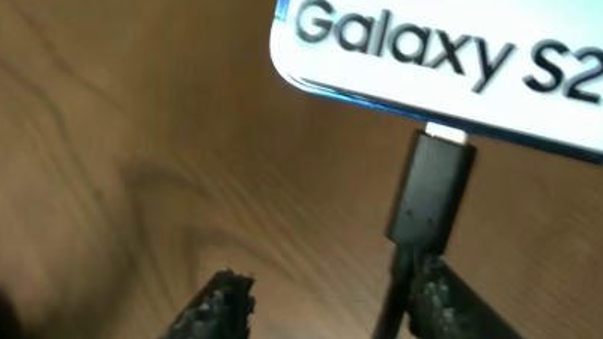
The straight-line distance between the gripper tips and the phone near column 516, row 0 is 0.067 m.
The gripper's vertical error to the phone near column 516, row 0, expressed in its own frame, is 0.057 m up.
